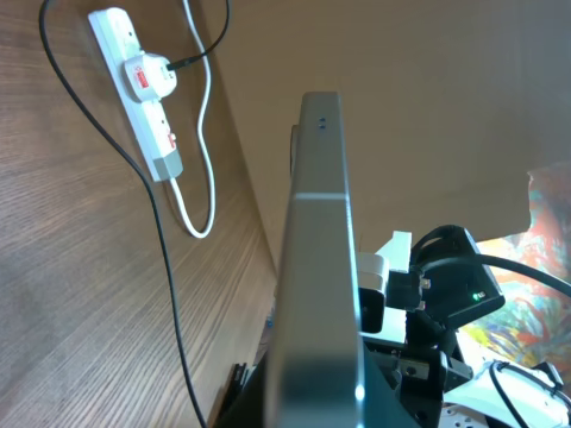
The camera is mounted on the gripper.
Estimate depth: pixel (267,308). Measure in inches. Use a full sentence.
Pixel (267,308) has a depth from the camera of 34.6 inches.
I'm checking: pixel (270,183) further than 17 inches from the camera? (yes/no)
Yes.
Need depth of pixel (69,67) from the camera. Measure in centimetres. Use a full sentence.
Relative to the camera, pixel (69,67) sits at a depth of 39.4 centimetres.
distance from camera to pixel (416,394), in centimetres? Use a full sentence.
The camera sees pixel (416,394) at a depth of 22.9 centimetres.
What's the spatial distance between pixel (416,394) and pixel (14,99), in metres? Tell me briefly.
Straight-line distance, pixel (416,394) to pixel (14,99): 0.372 metres.
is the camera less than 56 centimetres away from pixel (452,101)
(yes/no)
No.
